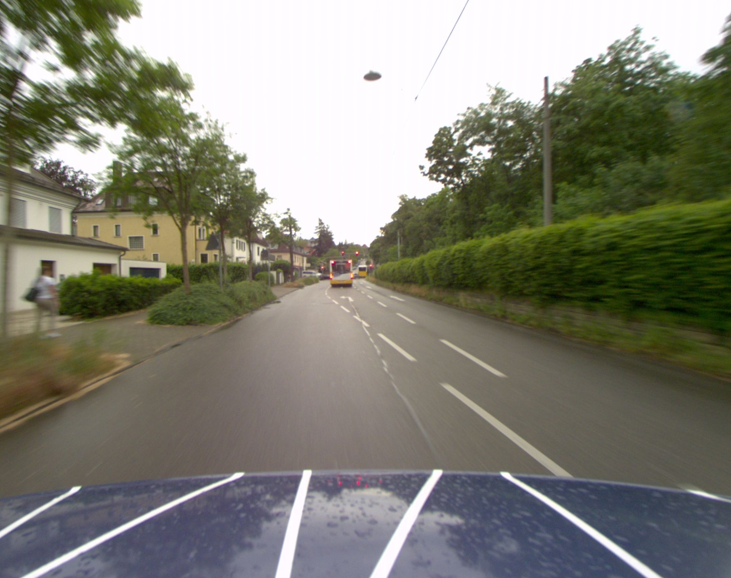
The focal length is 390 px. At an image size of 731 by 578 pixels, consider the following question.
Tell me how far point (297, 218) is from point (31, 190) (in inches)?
1143

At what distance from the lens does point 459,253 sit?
58.6 ft

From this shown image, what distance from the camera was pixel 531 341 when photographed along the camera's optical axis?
33.9 feet

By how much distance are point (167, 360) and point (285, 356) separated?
2402 millimetres

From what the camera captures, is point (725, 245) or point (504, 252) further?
point (504, 252)

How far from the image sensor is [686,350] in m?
7.52

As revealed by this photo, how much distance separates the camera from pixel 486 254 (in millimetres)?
14309

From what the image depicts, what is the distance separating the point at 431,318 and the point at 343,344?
19.5 ft

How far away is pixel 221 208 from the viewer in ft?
60.8

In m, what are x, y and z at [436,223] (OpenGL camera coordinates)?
(8.87, 8.74, -53.32)

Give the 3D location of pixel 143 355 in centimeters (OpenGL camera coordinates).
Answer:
(-478, -143, -767)

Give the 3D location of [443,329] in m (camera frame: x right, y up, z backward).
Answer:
(2.16, -1.17, -11.85)

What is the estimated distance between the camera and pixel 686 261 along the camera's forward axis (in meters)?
7.19

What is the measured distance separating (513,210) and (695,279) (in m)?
27.6

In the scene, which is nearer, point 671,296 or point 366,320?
point 671,296

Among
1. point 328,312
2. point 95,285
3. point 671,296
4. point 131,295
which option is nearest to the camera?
point 671,296

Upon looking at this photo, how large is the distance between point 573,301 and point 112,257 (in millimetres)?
23997

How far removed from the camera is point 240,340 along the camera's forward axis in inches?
383

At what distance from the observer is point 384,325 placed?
12.4m

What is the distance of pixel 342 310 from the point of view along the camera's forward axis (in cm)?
1713

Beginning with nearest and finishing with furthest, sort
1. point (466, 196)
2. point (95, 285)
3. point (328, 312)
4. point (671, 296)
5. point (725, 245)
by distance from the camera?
point (725, 245)
point (671, 296)
point (95, 285)
point (328, 312)
point (466, 196)

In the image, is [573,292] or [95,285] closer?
[573,292]

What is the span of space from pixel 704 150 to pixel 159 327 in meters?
20.0
